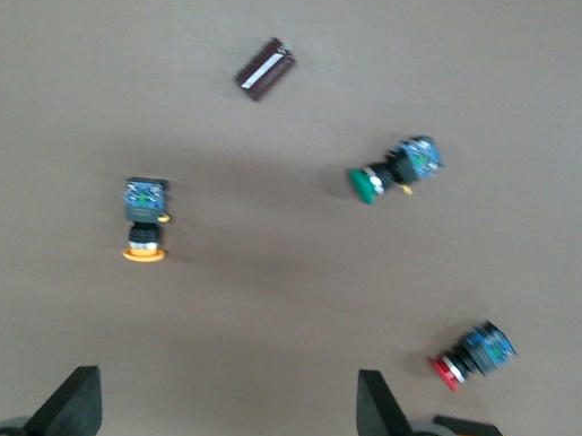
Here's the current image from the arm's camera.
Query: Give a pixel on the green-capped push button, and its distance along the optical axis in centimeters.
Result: <393, 171>, 40.5cm
